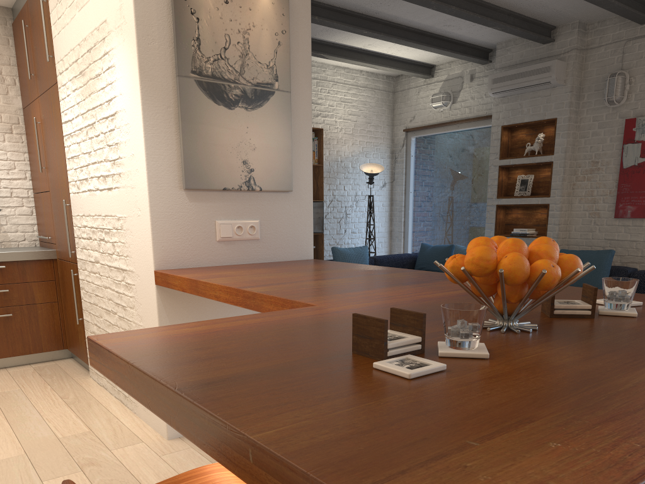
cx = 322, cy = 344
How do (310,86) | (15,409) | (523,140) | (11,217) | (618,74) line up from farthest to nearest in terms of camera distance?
1. (523,140)
2. (618,74)
3. (11,217)
4. (15,409)
5. (310,86)

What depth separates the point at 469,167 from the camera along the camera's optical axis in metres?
7.08

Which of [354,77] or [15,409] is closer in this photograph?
[15,409]

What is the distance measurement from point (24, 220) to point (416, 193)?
512 cm

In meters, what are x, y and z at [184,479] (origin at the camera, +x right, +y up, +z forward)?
(-0.28, -0.27, 1.10)

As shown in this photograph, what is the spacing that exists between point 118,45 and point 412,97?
18.6 feet

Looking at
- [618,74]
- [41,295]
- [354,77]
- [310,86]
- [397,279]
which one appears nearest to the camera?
[397,279]

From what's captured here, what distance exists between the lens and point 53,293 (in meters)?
4.46

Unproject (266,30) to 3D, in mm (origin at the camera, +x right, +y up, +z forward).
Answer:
(-294, 1635, 2862)

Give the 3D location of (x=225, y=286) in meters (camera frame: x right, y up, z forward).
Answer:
(-0.38, 0.23, 2.17)

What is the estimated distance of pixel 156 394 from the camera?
97 cm

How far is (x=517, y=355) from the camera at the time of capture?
109 centimetres

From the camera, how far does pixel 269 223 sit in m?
3.11

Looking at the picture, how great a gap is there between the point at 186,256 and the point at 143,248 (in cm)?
22

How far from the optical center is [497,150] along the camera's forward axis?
253 inches

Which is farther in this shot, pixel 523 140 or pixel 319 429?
pixel 523 140

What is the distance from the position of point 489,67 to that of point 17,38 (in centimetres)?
499

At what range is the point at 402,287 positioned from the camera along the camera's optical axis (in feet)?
6.86

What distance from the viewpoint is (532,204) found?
6.17m

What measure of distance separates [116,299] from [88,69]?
130 centimetres

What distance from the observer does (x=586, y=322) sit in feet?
4.61

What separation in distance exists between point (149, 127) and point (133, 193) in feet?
1.17

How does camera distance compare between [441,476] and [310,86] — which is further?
[310,86]
